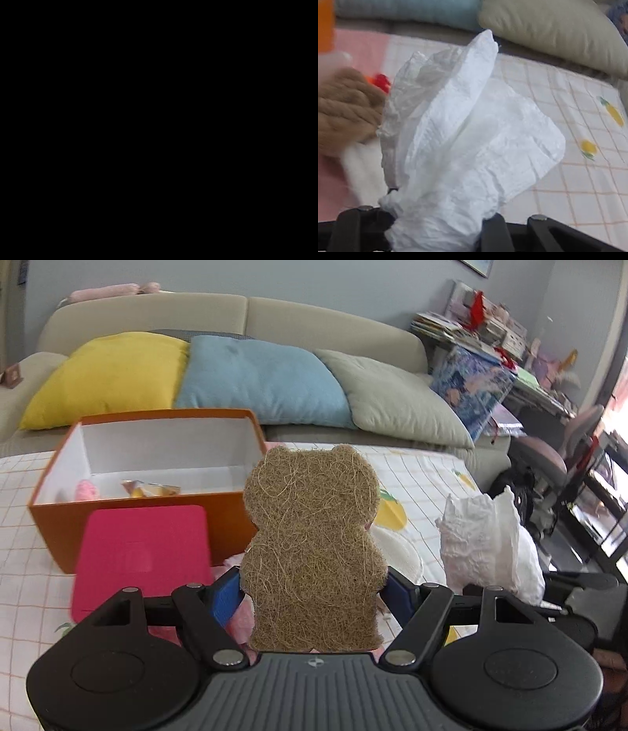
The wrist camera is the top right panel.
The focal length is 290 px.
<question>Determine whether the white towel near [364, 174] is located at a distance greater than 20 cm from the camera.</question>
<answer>Yes.</answer>
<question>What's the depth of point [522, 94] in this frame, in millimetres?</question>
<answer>Measured from the camera, point [522, 94] is 508 mm away.</answer>
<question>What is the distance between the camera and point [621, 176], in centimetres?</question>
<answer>Relative to the camera, point [621, 176] sits at a depth of 41.3 cm.</answer>
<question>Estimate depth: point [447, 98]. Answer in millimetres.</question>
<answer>The range from the camera to point [447, 98] is 107 mm.</answer>
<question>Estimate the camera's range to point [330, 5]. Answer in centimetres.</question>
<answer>Point [330, 5] sits 39.7 cm from the camera.</answer>
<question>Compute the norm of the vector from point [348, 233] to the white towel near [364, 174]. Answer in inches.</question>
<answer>distance from point [348, 233] to the white towel near [364, 174] is roughly 8.1 in</answer>
